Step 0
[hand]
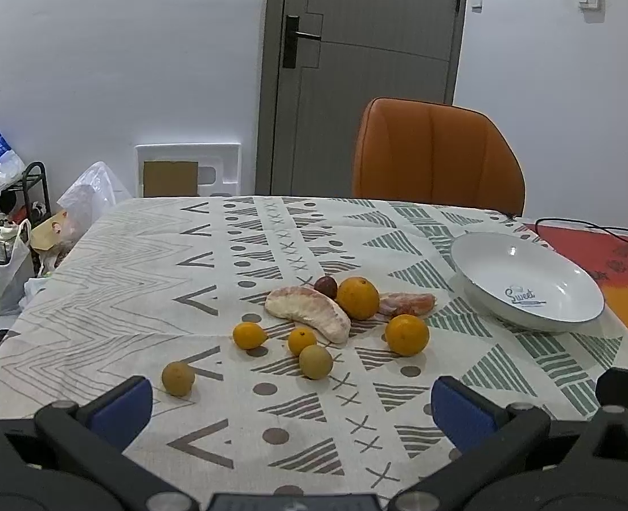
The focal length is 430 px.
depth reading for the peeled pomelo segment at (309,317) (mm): 392
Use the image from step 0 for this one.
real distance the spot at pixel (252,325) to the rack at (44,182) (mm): 1793
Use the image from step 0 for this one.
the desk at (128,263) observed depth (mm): 459
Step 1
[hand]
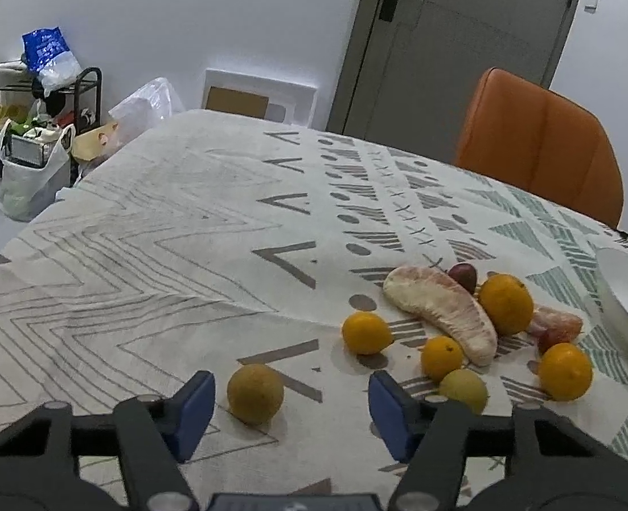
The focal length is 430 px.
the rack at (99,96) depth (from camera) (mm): 1579
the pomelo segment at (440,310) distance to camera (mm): 265
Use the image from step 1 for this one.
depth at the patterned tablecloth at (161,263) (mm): 249
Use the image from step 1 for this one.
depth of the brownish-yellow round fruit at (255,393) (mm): 172
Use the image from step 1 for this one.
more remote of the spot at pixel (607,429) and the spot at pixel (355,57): spot at pixel (355,57)
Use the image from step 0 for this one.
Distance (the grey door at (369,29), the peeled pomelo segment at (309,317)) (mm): 1672
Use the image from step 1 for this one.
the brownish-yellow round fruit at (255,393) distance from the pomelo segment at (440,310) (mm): 144
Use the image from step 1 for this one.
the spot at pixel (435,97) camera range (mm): 1637
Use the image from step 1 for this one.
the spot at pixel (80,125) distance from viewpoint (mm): 1522
